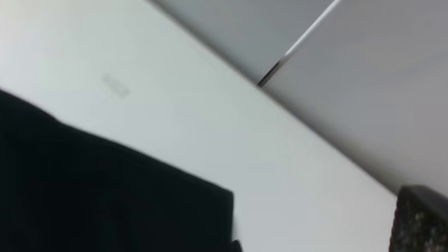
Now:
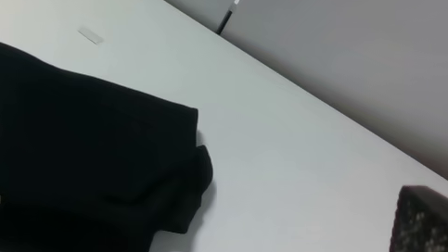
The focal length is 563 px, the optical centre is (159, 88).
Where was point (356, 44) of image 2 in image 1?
[426, 123]
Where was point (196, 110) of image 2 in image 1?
[231, 193]
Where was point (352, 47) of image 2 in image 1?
[421, 126]
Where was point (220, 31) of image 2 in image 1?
[262, 84]
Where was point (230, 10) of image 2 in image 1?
[279, 62]
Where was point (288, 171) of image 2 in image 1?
out of view
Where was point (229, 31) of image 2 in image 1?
[274, 84]
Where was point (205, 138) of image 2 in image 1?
[239, 217]
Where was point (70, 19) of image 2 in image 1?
[93, 63]
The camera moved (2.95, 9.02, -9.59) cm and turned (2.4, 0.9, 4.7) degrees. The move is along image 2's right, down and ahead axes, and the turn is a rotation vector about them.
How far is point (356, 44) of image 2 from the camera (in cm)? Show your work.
Same point in image 1: (426, 123)
Lens distortion: small
Corrected for the turn = (426, 123) rotated by (-2.4, -0.9, -4.7) degrees = (419, 125)
Shift in y = 125 - 44 = 81 px
Pixels from centre = 125 - 88 = 37 px
Depth = (focal length * move down - pixels from centre * move ahead) / shift = (563 * 9.02 - 37 * (-9.59)) / 81 = (5078.26 - (-354.83)) / 81 = 5433.09 / 81 = 67.1 cm
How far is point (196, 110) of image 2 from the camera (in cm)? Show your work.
Same point in image 1: (231, 193)
Lens distortion: small
Corrected for the turn = (231, 193) rotated by (-2.4, -0.9, -4.7) degrees = (232, 211)
Shift in y = 211 - 110 = 101 px
Pixels from centre = 211 - 88 = 123 px
Depth = (focal length * move down - pixels from centre * move ahead) / shift = (563 * 9.02 - 123 * (-9.59)) / 101 = (5078.26 - (-1179.57)) / 101 = 6257.83 / 101 = 62.0 cm
